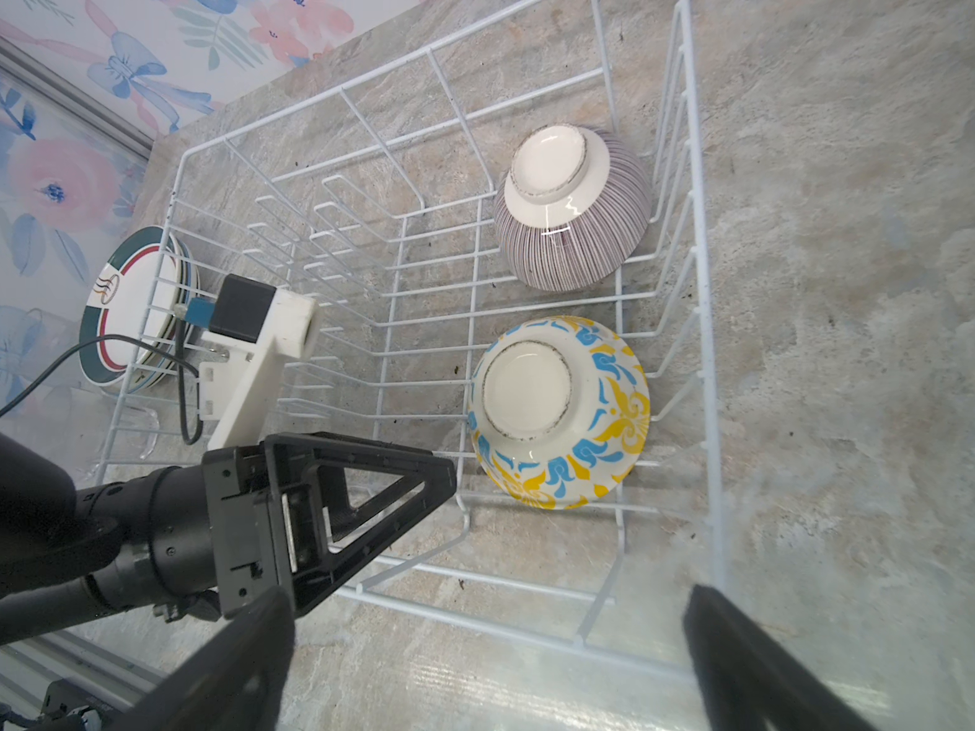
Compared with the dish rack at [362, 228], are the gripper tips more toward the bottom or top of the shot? Bottom
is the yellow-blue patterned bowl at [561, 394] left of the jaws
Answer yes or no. No
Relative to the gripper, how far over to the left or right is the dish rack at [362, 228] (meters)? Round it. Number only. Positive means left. +0.13
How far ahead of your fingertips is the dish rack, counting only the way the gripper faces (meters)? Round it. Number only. 0.40
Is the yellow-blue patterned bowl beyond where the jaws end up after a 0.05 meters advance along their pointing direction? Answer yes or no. Yes
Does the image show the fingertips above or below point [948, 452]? Below
